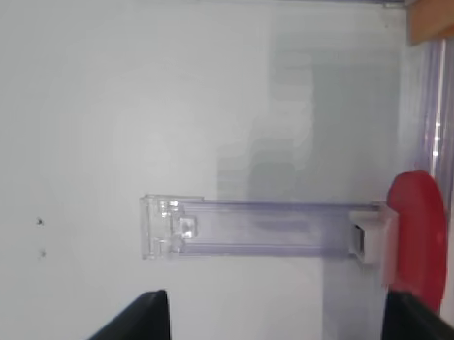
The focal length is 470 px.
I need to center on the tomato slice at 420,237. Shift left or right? right
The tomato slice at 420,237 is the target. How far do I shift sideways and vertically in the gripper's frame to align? 2.8 inches to the right, 1.2 inches down
